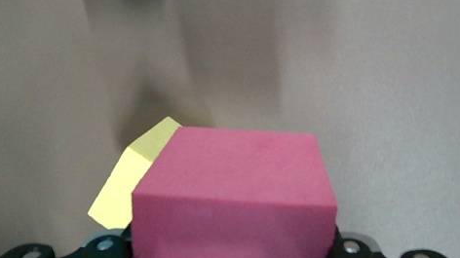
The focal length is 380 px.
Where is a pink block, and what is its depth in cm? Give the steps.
Pixel: (236, 206)
Edges: (134, 218), (335, 218)
Size in the image = 335 − 134 = 201 px
Physical size ≈ 5.9 cm
Depth = focal length × physical size ÷ size in the image = 380 × 5.9 ÷ 201 = 11.2 cm
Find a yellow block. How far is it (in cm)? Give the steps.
Pixel: (110, 209)
Edges: (103, 226), (168, 117)
Size in the image = √((168 − 103)² + (226 − 117)²) = 127 px
Physical size ≈ 8.3 cm
Depth = focal length × physical size ÷ size in the image = 380 × 8.3 ÷ 127 = 24.8 cm
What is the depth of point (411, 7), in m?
0.244
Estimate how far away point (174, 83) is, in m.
0.282
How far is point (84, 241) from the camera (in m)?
0.325
